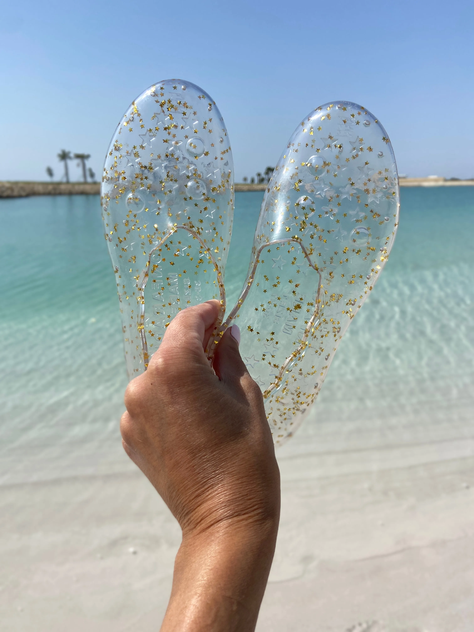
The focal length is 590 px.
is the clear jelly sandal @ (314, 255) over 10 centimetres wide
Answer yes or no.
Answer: No
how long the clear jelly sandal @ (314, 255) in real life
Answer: Roughly 23.0 centimetres.
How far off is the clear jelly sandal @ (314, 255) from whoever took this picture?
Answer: It's 39.2 centimetres away.
